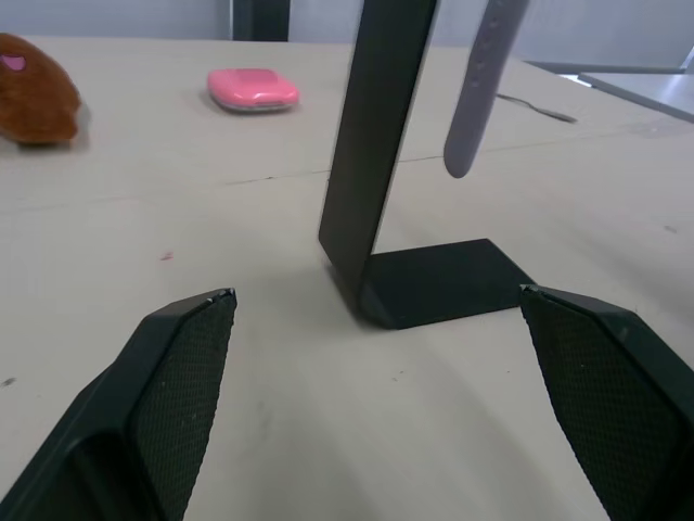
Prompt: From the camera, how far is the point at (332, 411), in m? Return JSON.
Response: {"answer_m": 0.155}

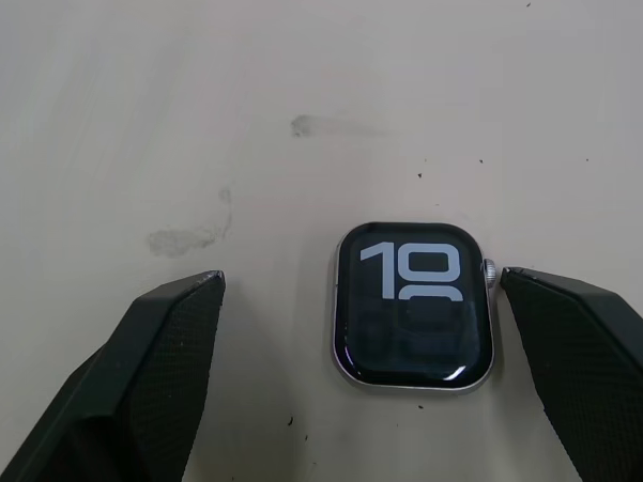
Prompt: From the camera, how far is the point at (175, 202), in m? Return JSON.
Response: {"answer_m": 0.115}

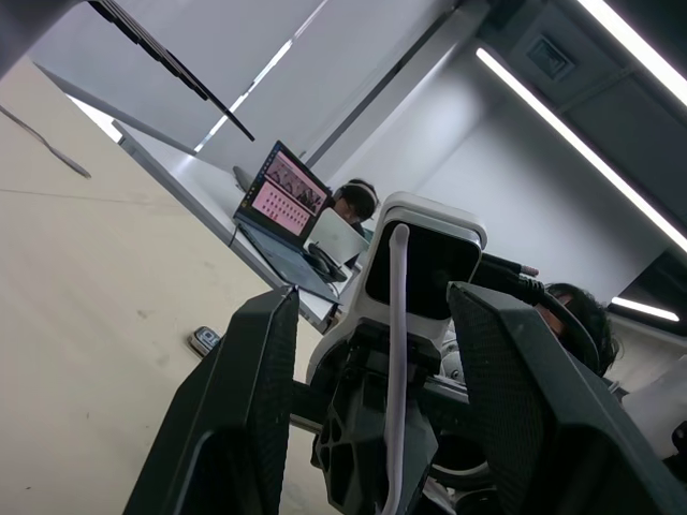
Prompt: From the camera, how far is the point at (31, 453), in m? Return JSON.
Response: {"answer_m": 0.189}

